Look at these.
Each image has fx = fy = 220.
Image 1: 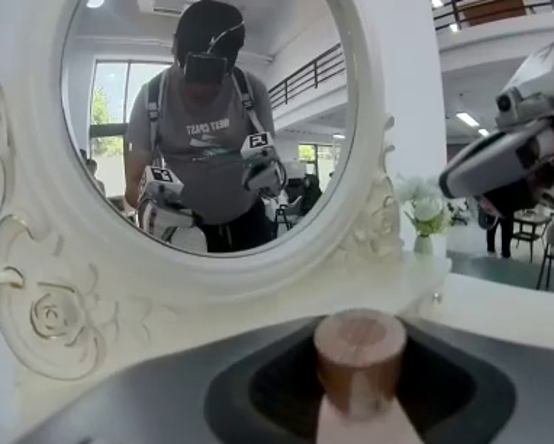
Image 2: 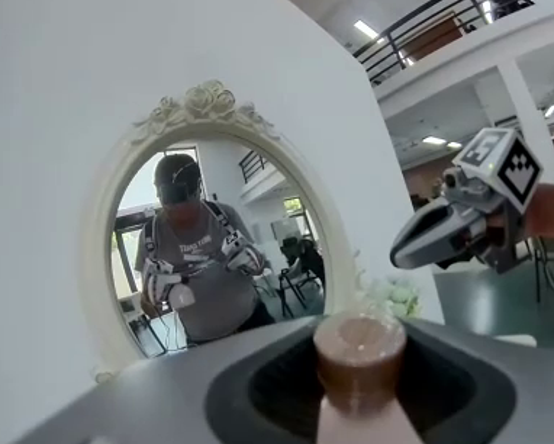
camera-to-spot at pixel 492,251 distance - 182 millimetres
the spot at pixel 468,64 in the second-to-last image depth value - 1584 millimetres
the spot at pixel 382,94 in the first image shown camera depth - 369 millimetres
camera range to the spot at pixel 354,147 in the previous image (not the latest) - 381 millimetres
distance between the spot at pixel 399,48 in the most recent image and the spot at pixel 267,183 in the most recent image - 3557 millimetres
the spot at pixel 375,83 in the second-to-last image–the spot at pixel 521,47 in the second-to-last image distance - 3010 millimetres
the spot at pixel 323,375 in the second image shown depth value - 81 millimetres
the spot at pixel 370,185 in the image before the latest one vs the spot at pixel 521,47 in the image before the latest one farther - the spot at pixel 521,47 in the image before the latest one
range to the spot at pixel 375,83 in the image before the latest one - 358 millimetres
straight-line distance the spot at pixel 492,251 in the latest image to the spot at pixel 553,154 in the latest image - 2798 millimetres
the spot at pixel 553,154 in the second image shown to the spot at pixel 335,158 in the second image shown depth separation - 401 millimetres
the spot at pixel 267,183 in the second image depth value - 470 millimetres
